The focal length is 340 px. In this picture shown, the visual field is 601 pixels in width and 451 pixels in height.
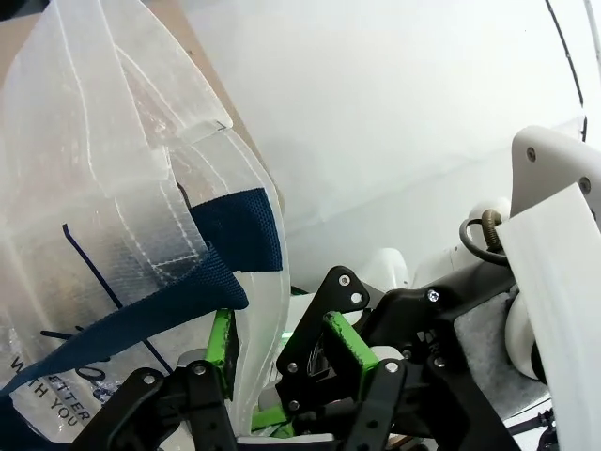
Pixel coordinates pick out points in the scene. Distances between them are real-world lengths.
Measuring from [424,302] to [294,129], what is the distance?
1.098 m

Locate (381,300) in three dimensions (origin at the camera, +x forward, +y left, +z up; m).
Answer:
(0.152, -0.038, -0.032)

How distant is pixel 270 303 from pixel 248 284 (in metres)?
0.014

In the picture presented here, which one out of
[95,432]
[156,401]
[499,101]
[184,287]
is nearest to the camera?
[95,432]

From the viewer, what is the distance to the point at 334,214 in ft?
4.323

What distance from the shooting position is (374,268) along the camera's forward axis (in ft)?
2.480

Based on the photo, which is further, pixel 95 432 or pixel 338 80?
pixel 338 80

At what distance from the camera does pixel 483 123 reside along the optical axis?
105.3 centimetres

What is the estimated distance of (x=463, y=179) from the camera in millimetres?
1173

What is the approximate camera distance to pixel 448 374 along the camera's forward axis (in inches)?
3.66

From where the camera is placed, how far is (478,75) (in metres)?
0.960

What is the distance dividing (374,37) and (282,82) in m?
0.351

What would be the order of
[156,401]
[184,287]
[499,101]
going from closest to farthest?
[156,401]
[184,287]
[499,101]

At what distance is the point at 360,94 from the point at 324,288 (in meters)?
1.037

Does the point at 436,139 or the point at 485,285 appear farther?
the point at 436,139

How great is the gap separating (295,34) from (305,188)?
565mm

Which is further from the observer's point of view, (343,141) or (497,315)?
(343,141)

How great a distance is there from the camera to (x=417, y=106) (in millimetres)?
1042

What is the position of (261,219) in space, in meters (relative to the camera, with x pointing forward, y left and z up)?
(0.133, 0.015, 0.004)

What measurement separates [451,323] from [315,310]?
60 millimetres

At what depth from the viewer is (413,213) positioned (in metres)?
1.265

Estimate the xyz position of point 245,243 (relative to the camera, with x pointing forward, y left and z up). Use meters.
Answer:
(0.137, 0.022, -0.005)

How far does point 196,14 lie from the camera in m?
1.073
